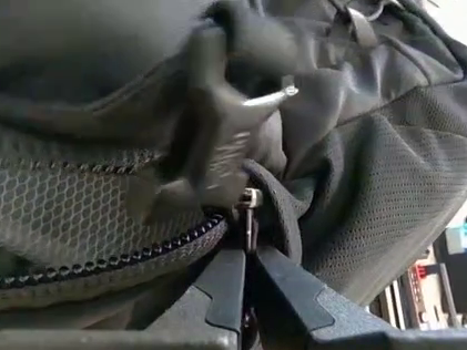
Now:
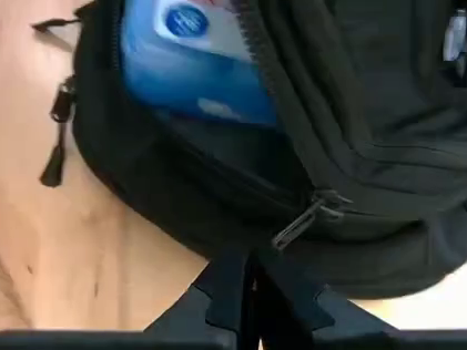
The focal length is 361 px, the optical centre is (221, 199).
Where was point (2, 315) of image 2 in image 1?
out of view
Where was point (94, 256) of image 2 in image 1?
out of view
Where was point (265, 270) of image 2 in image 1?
on the gripper
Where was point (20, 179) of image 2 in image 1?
out of view
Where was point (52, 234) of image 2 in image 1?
out of view
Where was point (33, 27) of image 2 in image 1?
out of view
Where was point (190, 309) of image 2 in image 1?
on the gripper
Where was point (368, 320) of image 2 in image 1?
on the gripper
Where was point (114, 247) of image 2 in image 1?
out of view
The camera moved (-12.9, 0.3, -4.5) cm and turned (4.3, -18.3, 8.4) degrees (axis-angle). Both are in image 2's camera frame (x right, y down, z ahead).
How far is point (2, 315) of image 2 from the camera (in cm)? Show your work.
Same point in image 1: out of view, so can't triangulate
Depth ≈ 20.4 cm
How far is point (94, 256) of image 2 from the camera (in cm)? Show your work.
Same point in image 1: out of view, so can't triangulate
Depth ≈ 22.8 cm
